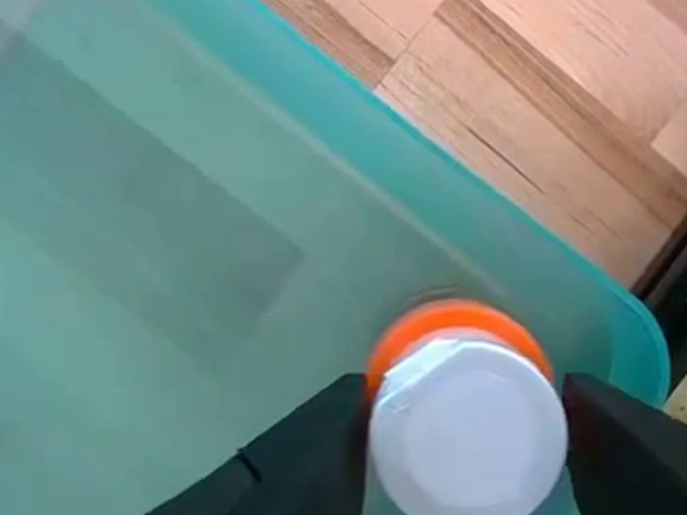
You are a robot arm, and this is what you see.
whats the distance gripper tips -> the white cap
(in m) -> 0.020 metres
